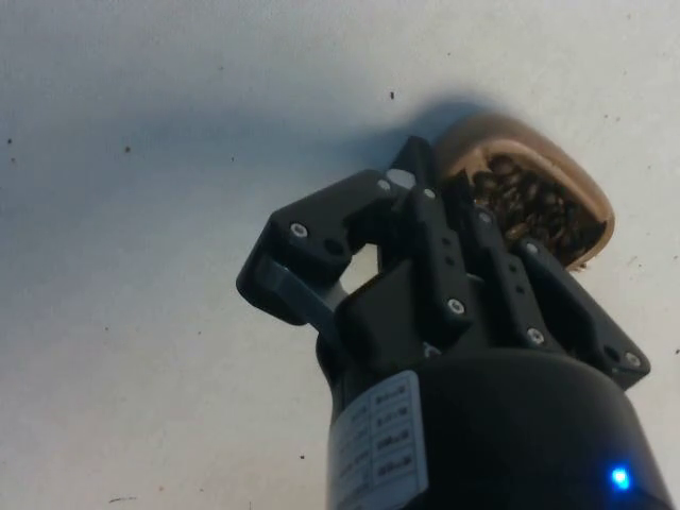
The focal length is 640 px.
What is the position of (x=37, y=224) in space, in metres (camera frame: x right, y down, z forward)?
(-0.119, -0.016, 0.254)

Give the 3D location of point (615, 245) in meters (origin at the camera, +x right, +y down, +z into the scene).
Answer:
(0.135, -0.010, 0.320)

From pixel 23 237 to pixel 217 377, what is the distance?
0.12 meters

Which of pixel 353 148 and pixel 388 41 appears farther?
pixel 353 148

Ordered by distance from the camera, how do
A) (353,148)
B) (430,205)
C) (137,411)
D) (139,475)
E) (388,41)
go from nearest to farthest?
(430,205), (388,41), (353,148), (137,411), (139,475)

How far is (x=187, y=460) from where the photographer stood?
37.7 cm

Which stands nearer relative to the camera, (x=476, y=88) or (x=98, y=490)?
(x=476, y=88)

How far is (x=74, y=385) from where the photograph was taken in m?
0.32

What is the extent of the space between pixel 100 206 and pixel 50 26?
0.07m

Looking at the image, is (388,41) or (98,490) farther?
(98,490)

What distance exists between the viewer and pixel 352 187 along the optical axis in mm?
195

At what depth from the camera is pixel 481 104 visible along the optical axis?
0.833 ft

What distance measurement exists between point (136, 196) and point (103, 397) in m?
0.13

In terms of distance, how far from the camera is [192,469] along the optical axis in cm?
38.4

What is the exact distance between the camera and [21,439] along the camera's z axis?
1.111 ft

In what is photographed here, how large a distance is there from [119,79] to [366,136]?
0.09m

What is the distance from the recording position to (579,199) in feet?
0.84

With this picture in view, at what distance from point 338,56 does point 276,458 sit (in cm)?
25.3

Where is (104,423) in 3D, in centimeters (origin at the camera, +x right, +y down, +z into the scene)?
(-12.5, 8.2, 34.2)

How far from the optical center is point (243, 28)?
0.22 metres

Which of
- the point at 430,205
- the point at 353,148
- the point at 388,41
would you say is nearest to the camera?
the point at 430,205

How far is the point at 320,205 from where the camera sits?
180mm

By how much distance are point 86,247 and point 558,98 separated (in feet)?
0.65
